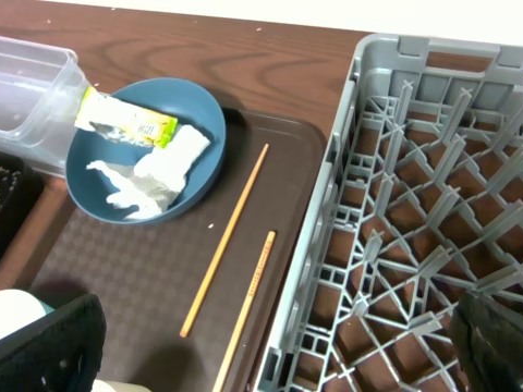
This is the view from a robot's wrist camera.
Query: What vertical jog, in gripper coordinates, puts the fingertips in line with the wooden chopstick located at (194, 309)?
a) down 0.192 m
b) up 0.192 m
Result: a
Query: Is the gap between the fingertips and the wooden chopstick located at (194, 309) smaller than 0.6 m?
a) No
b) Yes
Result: b
